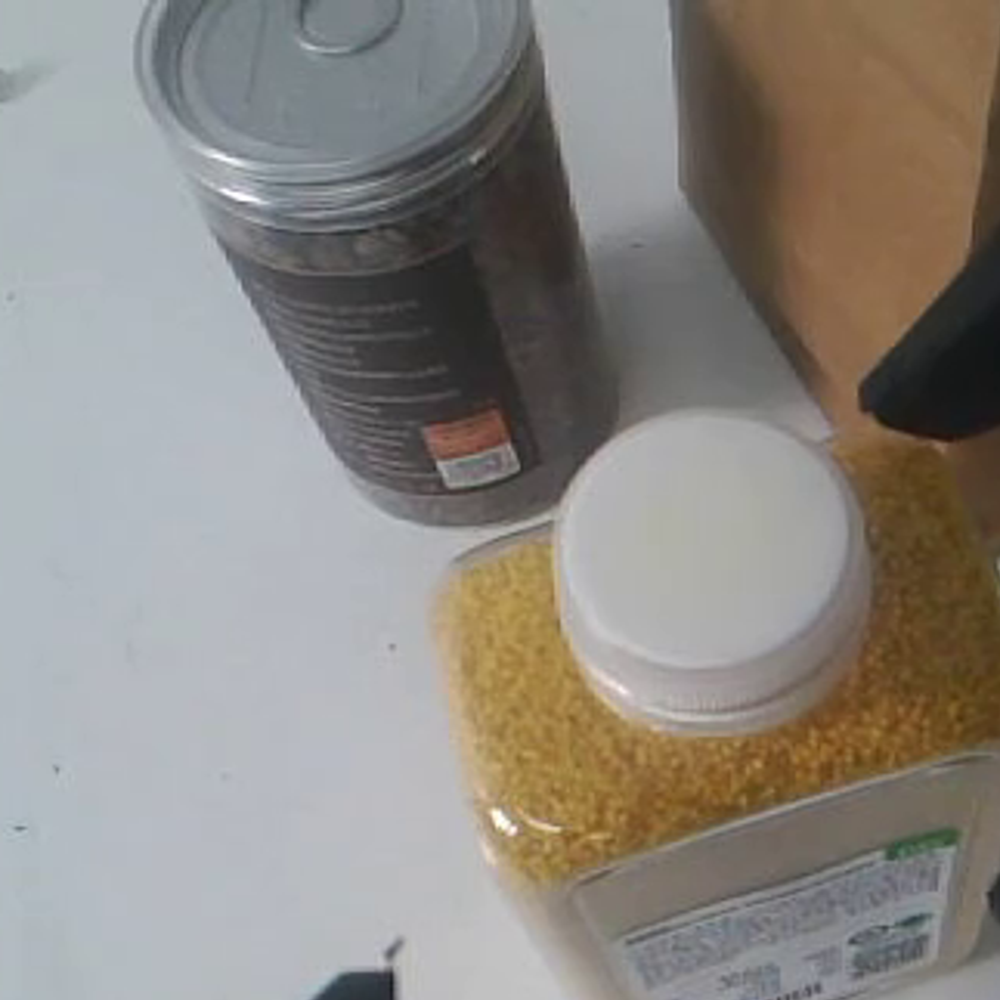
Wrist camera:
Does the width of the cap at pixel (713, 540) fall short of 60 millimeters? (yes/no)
yes

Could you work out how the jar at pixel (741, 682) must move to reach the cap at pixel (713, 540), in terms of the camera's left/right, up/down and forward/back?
left 3 millimeters, up 17 millimeters, forward 6 millimeters

